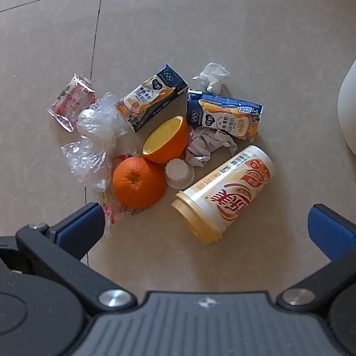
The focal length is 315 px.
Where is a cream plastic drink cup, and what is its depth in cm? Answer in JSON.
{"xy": [223, 194], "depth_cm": 40.3}
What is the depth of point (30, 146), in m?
0.488
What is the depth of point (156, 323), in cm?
5.5
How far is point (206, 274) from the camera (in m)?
0.428
